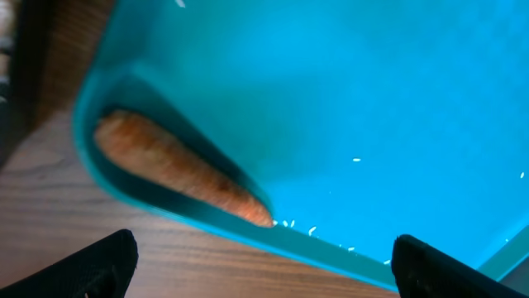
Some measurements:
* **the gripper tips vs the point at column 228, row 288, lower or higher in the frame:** higher
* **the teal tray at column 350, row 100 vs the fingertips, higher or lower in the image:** higher
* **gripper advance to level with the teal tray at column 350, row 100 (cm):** 9.4
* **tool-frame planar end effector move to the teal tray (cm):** 5.4 to the right, then 2.6 up
